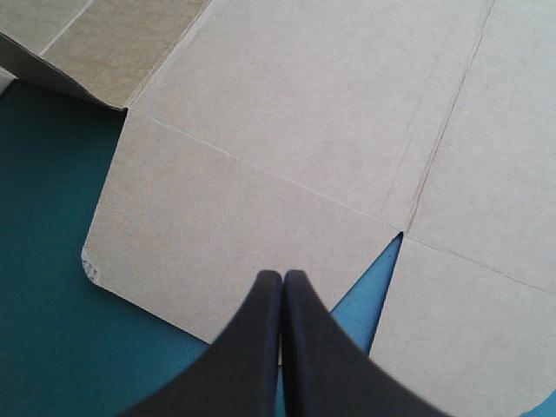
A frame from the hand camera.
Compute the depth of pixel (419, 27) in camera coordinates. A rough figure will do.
Looks like 31 centimetres.
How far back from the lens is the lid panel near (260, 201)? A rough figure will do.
The depth is 25 centimetres.
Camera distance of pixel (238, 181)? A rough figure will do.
26 centimetres or so.
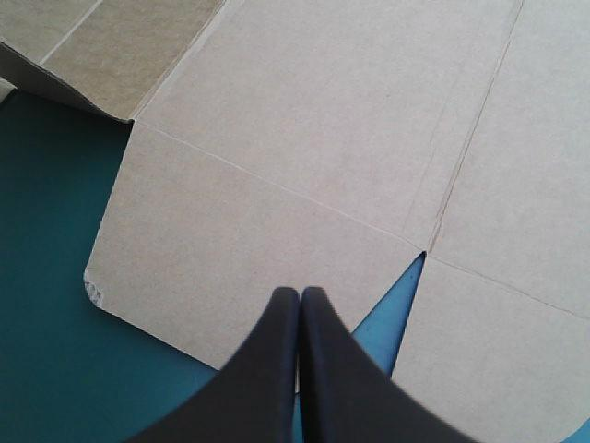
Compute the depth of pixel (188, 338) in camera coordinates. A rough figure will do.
Looks like 23 centimetres.
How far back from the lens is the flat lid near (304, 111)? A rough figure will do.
The depth is 28 centimetres.
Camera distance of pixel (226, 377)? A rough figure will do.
8 centimetres or so.
